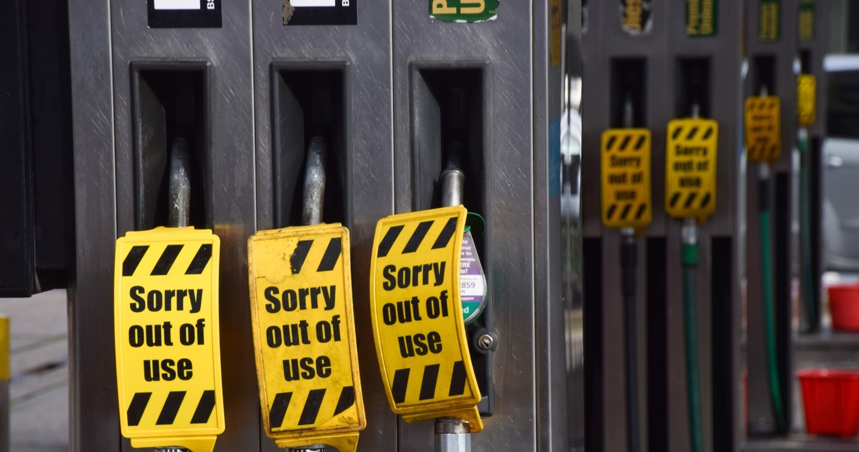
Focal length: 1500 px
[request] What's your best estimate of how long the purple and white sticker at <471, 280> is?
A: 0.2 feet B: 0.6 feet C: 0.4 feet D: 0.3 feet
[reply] D
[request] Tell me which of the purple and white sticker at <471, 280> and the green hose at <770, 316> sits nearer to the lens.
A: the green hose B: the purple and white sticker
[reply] B
